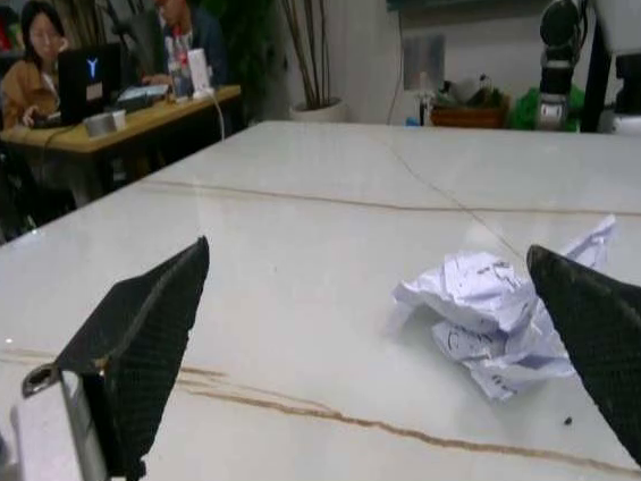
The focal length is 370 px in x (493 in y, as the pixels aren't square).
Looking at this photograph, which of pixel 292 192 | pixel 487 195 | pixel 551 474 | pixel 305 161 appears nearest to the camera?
pixel 551 474

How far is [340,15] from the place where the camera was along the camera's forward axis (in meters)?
2.550

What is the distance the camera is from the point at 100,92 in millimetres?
1849

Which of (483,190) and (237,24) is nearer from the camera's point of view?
(483,190)

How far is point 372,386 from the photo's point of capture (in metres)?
0.288

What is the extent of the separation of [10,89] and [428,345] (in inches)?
101.81

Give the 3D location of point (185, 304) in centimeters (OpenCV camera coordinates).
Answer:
(-3.9, 1.4, 10.6)

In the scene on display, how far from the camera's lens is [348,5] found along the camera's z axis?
2.488m

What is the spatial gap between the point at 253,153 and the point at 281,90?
7.662 ft

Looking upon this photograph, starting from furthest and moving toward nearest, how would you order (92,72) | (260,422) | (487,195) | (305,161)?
(92,72)
(305,161)
(487,195)
(260,422)

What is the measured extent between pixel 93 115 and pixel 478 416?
2.094 m

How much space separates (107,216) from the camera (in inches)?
26.70

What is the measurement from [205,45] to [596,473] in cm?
235.2

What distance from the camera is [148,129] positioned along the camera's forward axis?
5.010 ft

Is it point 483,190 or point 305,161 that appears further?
point 305,161

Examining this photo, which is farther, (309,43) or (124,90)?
(309,43)

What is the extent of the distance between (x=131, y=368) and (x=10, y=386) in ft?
1.302

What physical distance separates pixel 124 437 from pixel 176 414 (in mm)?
247

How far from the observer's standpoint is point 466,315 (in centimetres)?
27.3

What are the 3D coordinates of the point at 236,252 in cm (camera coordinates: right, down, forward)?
(-11.2, 1.2, 49.4)

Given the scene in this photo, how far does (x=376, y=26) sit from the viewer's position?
2.415 metres

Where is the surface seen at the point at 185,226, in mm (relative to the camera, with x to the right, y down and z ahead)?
(-214, -17, 587)

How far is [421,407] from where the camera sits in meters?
0.265
